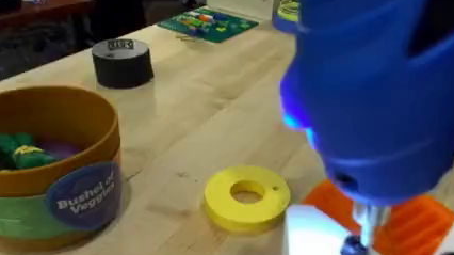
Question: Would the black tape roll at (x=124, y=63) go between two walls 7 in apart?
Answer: yep

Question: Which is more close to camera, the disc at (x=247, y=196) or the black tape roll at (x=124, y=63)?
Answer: Should be the disc.

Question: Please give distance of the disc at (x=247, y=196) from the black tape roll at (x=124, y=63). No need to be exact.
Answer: Roughly 30 cm in a straight line.

